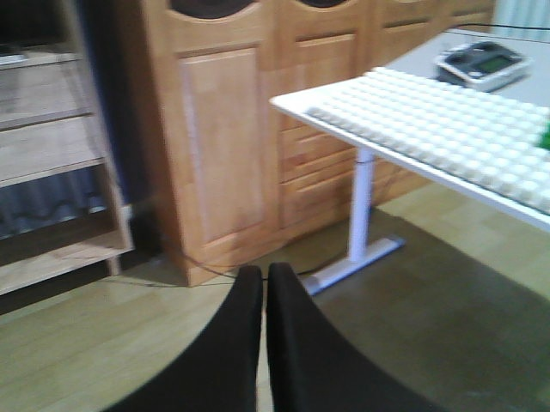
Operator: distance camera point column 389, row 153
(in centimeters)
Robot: I'd say 84.5 cm.
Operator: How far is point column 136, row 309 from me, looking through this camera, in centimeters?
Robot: Roughly 136.3 cm.
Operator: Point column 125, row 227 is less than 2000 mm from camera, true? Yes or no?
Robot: yes
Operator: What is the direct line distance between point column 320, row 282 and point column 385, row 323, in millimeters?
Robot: They're about 235 mm apart.
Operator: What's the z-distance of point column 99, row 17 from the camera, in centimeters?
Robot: I'd estimate 127.2 cm.
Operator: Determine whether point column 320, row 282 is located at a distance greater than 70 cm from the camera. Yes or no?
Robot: yes
